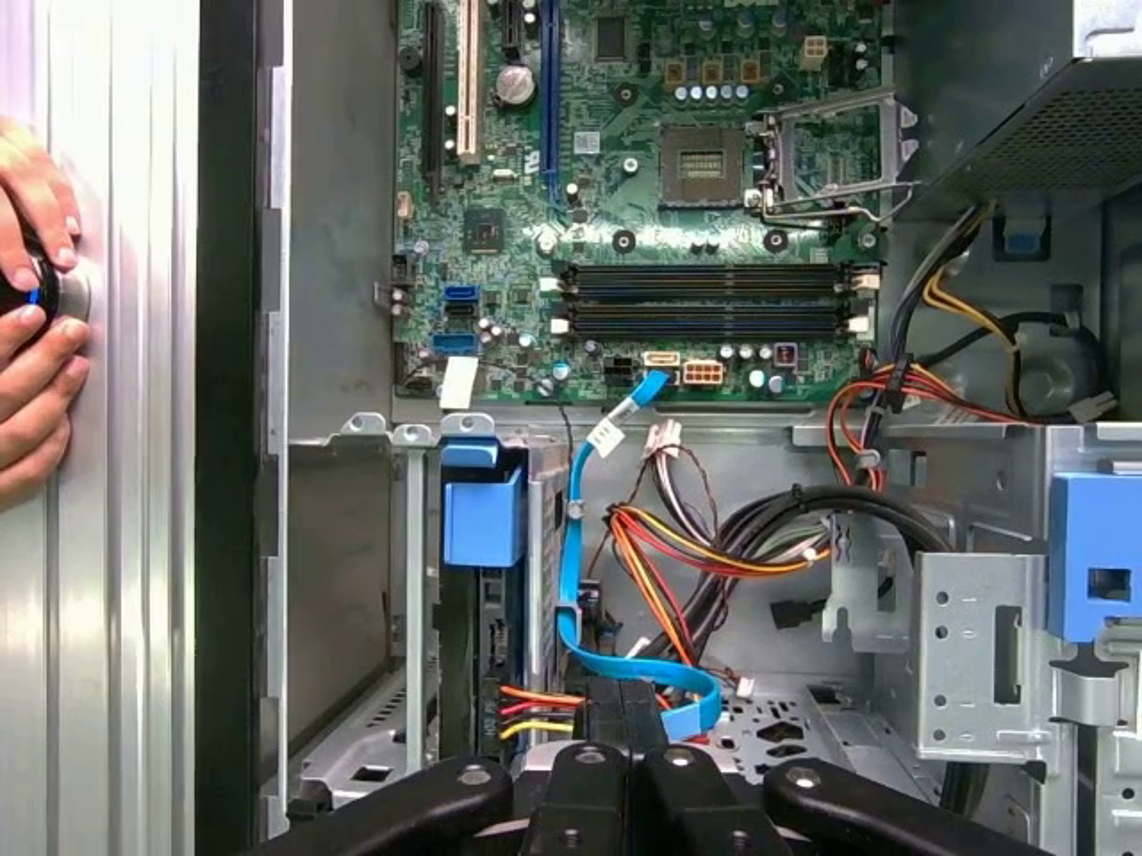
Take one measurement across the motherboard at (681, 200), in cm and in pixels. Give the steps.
True size ~ 23.7 cm
Opposite edges: (397, 199), (879, 202)
Size in the image = sqrt((879 - 397)**2 + (202 - 199)**2) = 482 px
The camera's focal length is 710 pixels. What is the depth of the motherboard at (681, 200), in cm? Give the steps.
Depth = focal length * true size / size in the image = 710 * 23.7 / 482 = 34.9 cm
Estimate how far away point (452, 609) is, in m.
0.226
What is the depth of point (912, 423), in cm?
30.1
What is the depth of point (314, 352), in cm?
29.2
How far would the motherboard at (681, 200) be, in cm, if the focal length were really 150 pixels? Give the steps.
Depth = focal length * true size / size in the image = 150 * 23.7 / 482 = 7.4 cm
